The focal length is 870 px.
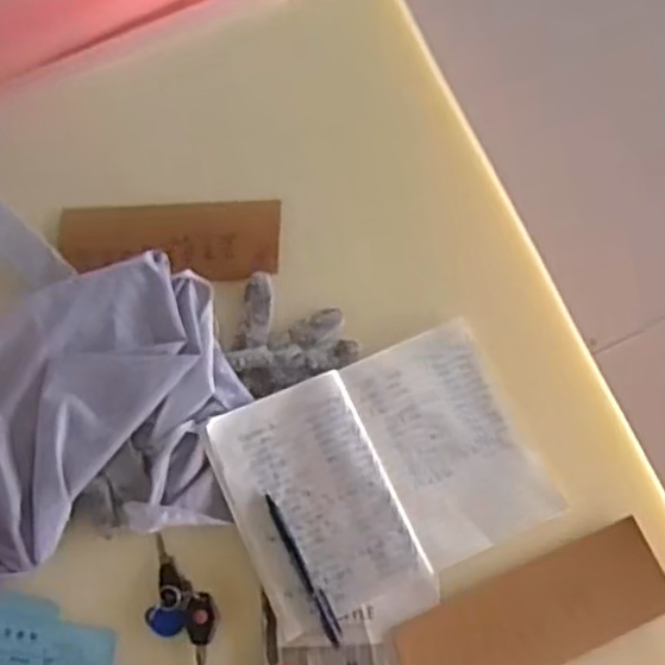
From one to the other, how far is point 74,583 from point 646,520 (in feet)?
1.59

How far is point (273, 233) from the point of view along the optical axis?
819 mm

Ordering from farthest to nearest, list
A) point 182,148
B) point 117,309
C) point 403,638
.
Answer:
point 182,148
point 117,309
point 403,638

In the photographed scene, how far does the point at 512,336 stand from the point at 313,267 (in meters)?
0.19

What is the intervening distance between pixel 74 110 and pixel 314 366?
358 millimetres

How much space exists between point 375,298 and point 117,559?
1.057 feet

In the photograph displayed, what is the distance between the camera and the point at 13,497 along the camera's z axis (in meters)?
0.71

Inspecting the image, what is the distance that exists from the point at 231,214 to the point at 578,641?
0.49m

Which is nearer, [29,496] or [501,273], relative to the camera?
[29,496]

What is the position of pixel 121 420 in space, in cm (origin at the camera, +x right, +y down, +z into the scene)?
(-17.9, 7.6, 73.4)

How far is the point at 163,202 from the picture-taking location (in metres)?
0.85

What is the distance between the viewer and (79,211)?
842 mm

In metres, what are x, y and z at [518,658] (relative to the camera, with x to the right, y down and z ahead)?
(0.153, 0.269, 0.689)

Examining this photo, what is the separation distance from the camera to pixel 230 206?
0.83 metres

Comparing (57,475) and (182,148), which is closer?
(57,475)

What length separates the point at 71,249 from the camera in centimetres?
81.5

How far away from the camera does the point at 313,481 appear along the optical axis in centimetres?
72.2

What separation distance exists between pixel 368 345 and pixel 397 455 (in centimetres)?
10.6

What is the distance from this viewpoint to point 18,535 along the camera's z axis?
0.70 m

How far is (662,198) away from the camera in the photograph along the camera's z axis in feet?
5.18

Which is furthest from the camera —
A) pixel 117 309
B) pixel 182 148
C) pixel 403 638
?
pixel 182 148

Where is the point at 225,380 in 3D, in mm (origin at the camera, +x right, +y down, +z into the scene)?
(-93, 43, 752)
